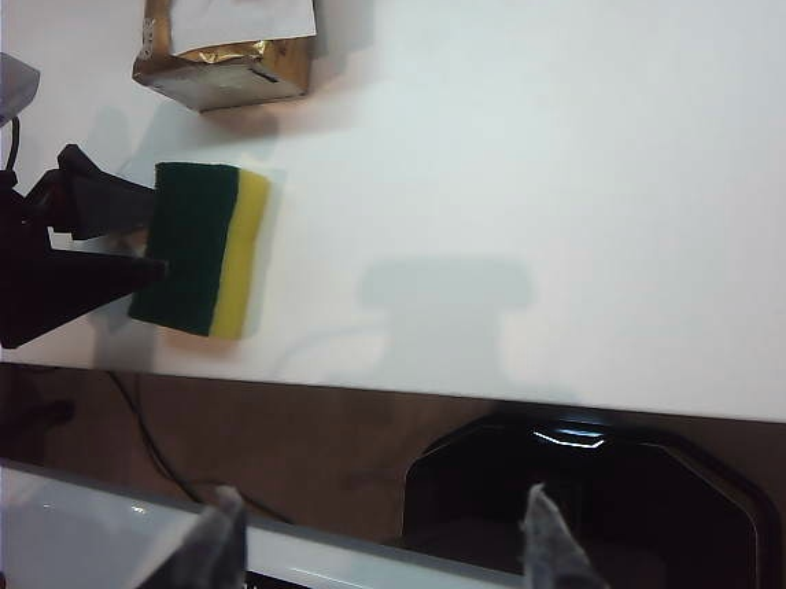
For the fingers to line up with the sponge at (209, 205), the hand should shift 14.1 cm left.
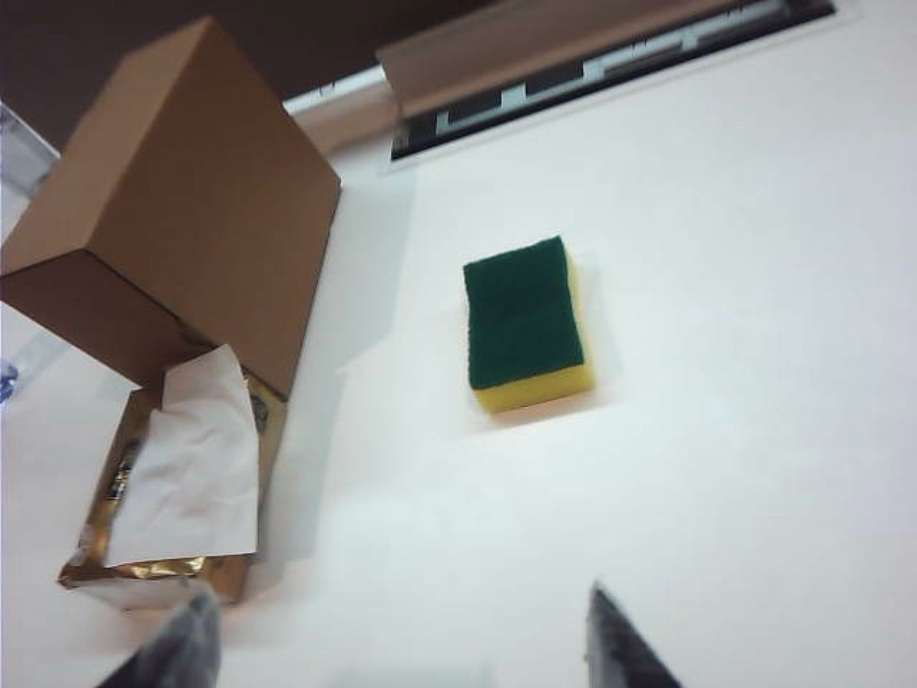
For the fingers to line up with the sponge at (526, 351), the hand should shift 3.9 cm right.
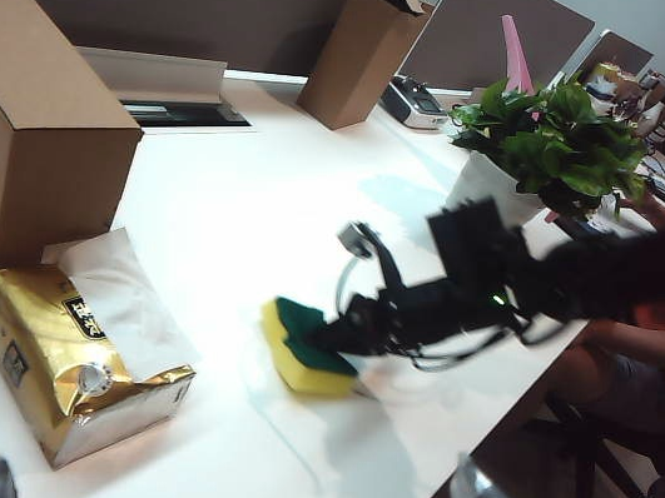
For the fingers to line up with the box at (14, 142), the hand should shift 16.2 cm left.
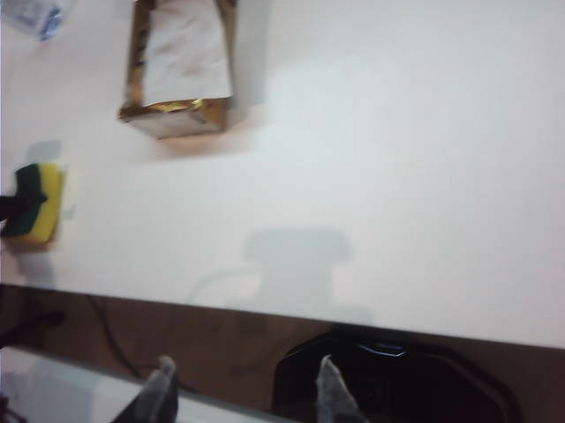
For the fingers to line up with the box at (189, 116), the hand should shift 9.0 cm left.
